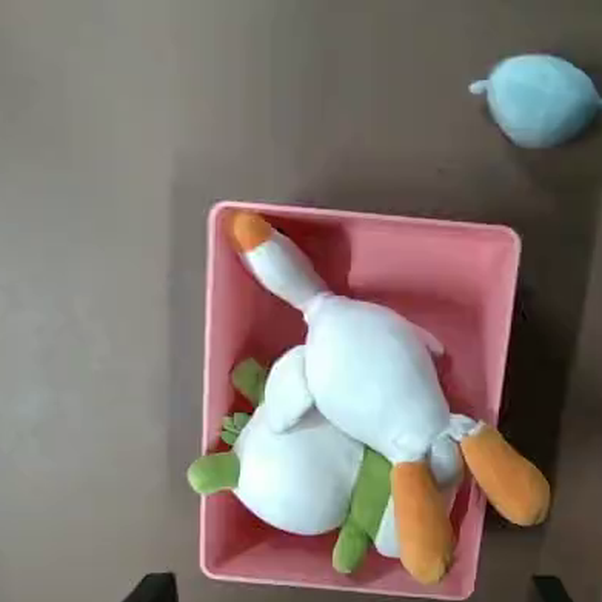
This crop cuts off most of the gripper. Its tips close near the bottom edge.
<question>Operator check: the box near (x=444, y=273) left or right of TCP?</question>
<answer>right</answer>
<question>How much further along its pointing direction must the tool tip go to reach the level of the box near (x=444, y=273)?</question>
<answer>42.2 cm</answer>
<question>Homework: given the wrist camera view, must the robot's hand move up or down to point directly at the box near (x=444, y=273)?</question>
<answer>up</answer>
